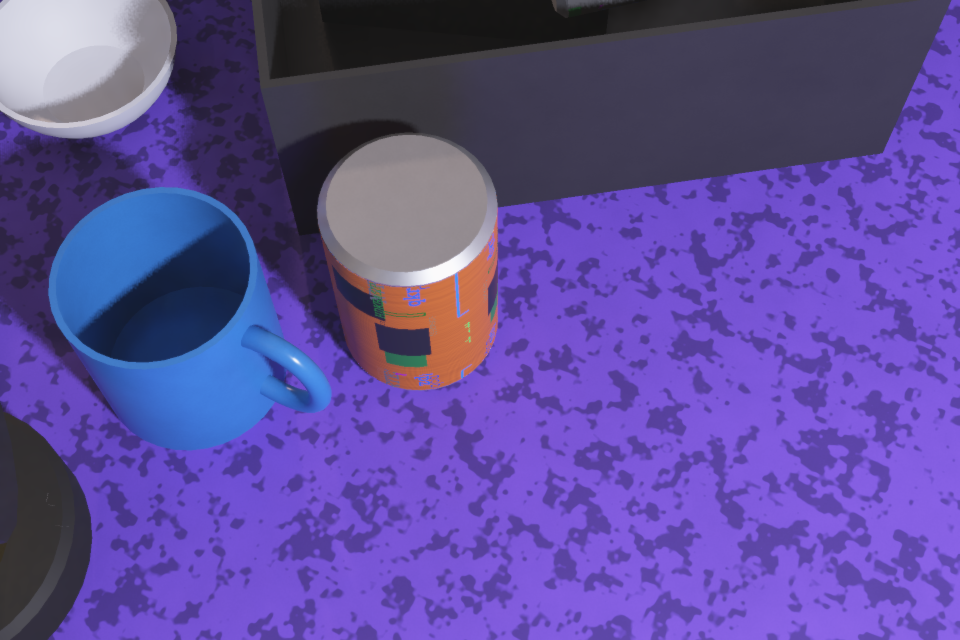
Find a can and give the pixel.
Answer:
[413,258]

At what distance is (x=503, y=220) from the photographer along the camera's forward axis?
2.186 feet

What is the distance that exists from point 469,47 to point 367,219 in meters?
0.207

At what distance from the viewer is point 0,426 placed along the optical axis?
523mm

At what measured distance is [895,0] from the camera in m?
0.574

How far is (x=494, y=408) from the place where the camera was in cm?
62.0

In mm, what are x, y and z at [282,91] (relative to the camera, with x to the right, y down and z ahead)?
(-83, -96, 561)

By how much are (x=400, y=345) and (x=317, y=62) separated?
0.205 m

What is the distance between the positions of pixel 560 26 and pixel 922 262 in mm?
220

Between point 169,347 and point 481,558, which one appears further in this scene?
point 169,347

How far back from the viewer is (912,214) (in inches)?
26.17

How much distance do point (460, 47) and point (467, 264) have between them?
0.715ft

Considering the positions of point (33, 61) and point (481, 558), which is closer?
point (481, 558)

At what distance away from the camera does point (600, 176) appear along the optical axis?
0.659m

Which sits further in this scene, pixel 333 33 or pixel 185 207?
pixel 333 33

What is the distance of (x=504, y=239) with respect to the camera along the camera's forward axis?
66.1 cm

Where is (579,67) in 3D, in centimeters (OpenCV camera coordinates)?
(4.3, -11.0, 57.8)

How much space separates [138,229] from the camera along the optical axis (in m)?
0.592
